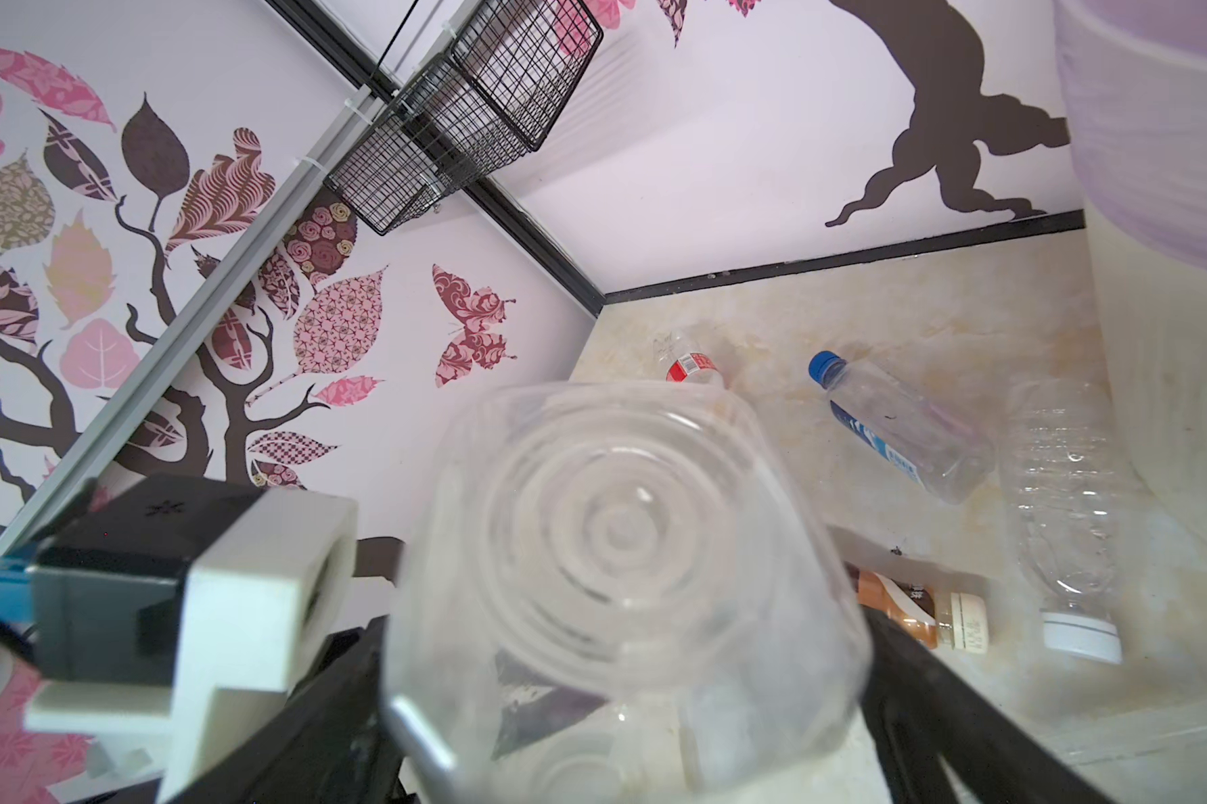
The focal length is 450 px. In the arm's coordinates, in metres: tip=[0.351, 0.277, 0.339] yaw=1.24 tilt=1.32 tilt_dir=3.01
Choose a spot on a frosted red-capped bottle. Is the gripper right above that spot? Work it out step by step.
Frosted red-capped bottle: at (687, 366)
Going straight down, the gripper lands at: (965, 797)
Error right in the picture ≈ -0.110 m
Error up in the picture ≈ 0.359 m
Picture right, in the arm's axes = (cos(yaw), sin(yaw)) = (cos(1.24), sin(1.24)) = (0.325, 0.946)
Picture up, in the arm's axes = (-sin(yaw), cos(yaw)) = (-0.946, 0.325)
Move = error right × picture right + error up × picture up = -0.110 × (0.325, 0.946) + 0.359 × (-0.946, 0.325) = (-0.375, 0.013) m
Goal = tip + move = (0.351, 0.277) + (-0.375, 0.013) = (-0.024, 0.290) m
Distance to move = √((-0.375)² + 0.013²) = 0.375 m
Lined up (within 0.02 m)? 0.375 ≥ 0.02, so no
